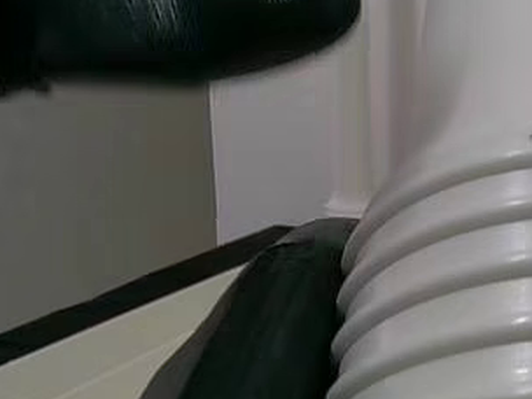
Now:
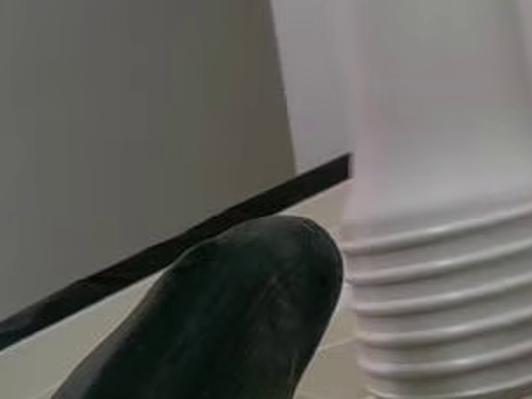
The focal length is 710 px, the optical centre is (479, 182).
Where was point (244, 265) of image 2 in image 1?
on the gripper
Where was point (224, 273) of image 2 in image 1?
on the gripper
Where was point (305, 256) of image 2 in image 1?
on the gripper
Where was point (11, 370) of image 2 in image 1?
out of view
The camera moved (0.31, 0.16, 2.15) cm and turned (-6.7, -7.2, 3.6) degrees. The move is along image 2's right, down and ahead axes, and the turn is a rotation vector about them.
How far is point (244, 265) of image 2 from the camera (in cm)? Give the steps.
Same point in image 1: it moves with the camera, so can't triangulate
Estimated depth: about 7.6 cm
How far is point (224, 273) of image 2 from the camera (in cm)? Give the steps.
Same point in image 1: it moves with the camera, so can't triangulate
Estimated depth: about 7.4 cm
